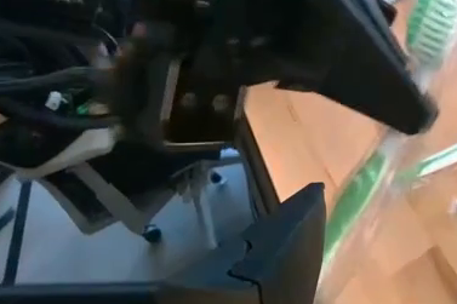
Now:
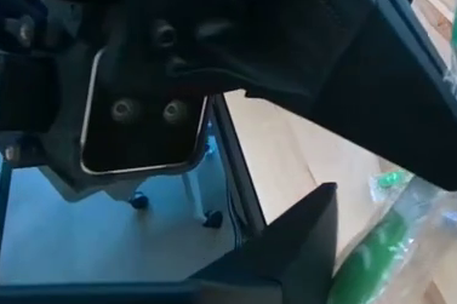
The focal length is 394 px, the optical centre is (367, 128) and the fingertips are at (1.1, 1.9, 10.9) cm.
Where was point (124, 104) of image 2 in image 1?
[188, 96]
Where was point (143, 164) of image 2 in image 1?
[202, 139]
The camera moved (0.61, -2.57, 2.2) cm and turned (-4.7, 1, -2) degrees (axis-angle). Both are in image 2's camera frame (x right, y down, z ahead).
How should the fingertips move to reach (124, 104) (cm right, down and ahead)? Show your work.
In image 1: (188, 96)
Lens distortion: small
Corrected for the turn = (188, 96) rotated by (4.7, -1, 2) degrees = (179, 56)
Shift in x = 179 - 124 = 55 px
Pixels from centre = 179 - 367 = -188 px
Depth = (focal length * move right - pixels from centre * move ahead) / shift = (394 * 0.61 - (-188) * 2.2) / 55 = (240.34 - (-413.6)) / 55 = 653.94 / 55 = 11.9 cm
Right of the camera = (x - centre x) * depth / focal length = (124 - 367) * 11.9 / 394 = -7.3 cm
Down from the camera = (y - centre y) * depth / focal length = (104 - 128) * 11.9 / 394 = -0.7 cm
Offset = (right, down, depth) - fingertips = (-7.3, -0.7, 11.9) - (1.1, 1.9, 10.9) = (-8.4, -2.6, 1.0) cm
If I closed now, would that point be between the fingertips? no
